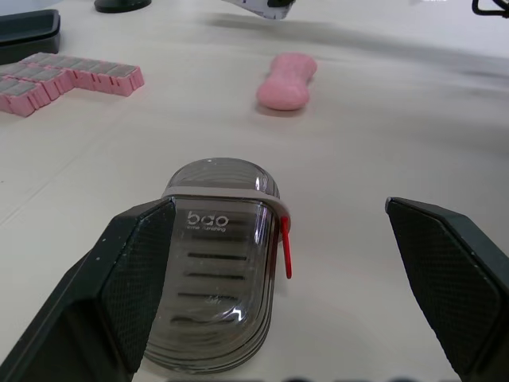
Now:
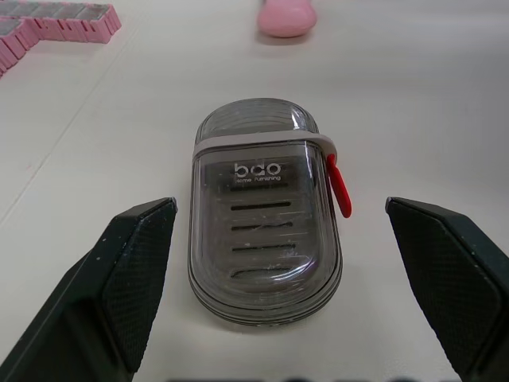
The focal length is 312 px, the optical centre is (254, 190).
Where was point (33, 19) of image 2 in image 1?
[72, 71]
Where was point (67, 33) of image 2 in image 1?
[96, 85]
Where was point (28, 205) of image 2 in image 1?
[16, 225]
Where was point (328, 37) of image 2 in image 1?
[318, 114]
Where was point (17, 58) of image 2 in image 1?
[51, 100]
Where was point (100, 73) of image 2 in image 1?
[114, 120]
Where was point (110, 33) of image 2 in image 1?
[133, 89]
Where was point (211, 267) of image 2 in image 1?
hidden
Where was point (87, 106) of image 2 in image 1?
[94, 146]
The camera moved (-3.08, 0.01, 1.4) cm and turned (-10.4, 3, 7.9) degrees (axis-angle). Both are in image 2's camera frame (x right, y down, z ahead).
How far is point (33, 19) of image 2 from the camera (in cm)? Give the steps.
Same point in image 1: (72, 71)
Lens distortion: small
Corrected for the turn = (72, 71) rotated by (10.4, -3, -7.9) degrees = (11, 27)
Parallax in x = 11 - 33 = -22 px
Pixels from centre = 11 - 254 = -243 px
Depth = (focal length · move right - pixels from centre · move ahead) / parallax = (312 · (-3.08) - (-243) · 1.4) / (-22) = (-960.96 - (-340.2)) / (-22) = -620.76 / (-22) = 28.2 cm
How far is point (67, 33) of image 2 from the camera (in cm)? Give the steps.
Same point in image 1: (96, 85)
Lens distortion: small
Corrected for the turn = (96, 85) rotated by (10.4, -3, -7.9) degrees = (43, 40)
Parallax in x = 43 - 67 = -24 px
Pixels from centre = 43 - 254 = -211 px
Depth = (focal length · move right - pixels from centre · move ahead) / parallax = (312 · (-3.08) - (-211) · 1.4) / (-24) = (-960.96 - (-295.4)) / (-24) = -665.56 / (-24) = 27.7 cm
